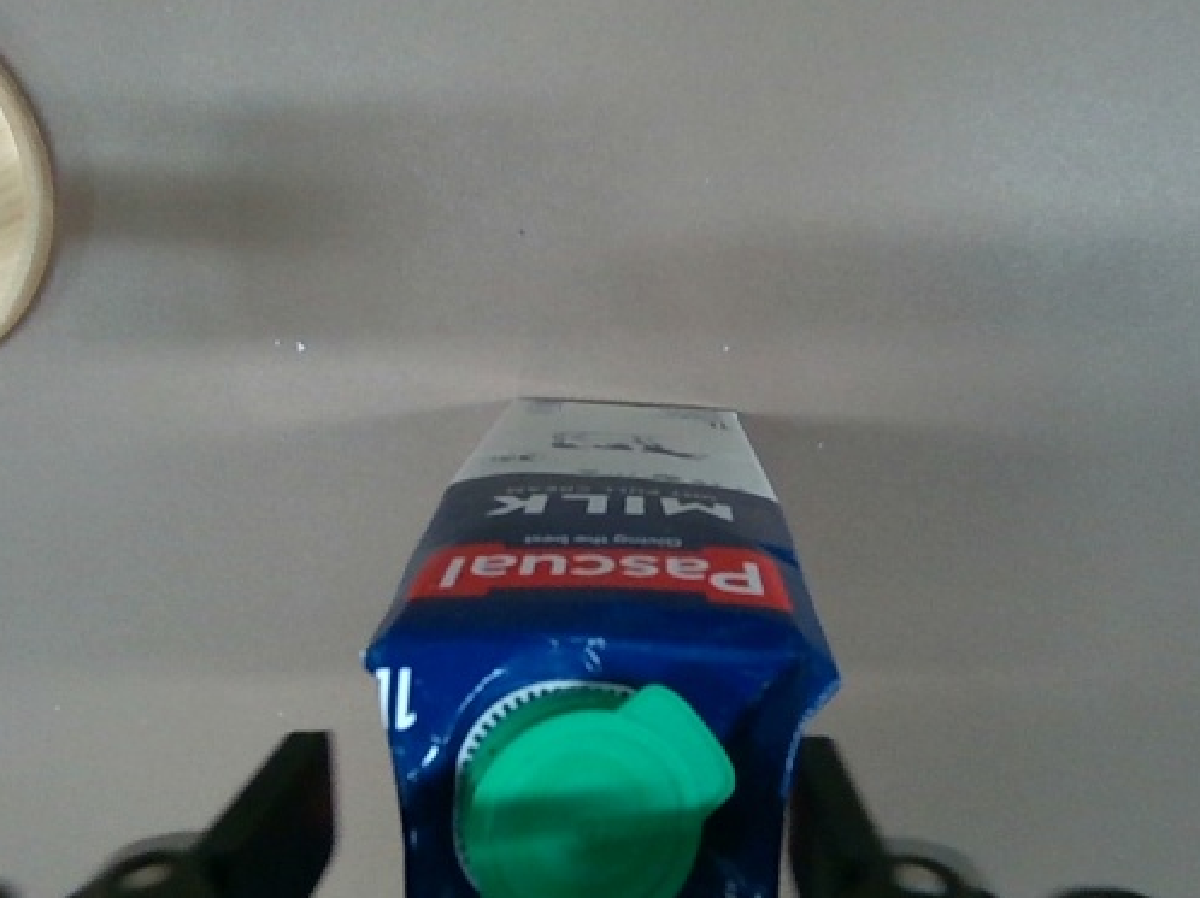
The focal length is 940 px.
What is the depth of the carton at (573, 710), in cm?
11.6
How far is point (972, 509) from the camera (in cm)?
30.4
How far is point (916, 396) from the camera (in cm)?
29.6
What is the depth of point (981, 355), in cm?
29.3
